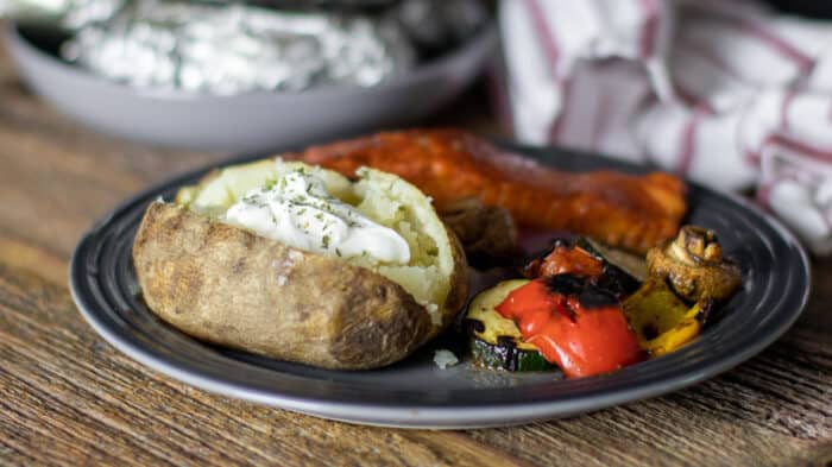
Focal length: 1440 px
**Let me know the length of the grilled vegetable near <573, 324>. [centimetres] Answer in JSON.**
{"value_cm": 5.1}

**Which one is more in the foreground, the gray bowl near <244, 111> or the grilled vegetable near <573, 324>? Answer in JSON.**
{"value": "grilled vegetable"}

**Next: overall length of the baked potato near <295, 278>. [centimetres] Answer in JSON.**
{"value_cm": 11.5}

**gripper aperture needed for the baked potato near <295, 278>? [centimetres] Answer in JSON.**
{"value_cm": 6.6}

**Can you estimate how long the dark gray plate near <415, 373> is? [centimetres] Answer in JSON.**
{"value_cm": 23.8}

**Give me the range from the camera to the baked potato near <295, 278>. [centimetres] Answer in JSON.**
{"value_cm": 48.0}

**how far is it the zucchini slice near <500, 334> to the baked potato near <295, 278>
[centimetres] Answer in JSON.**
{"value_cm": 7.7}

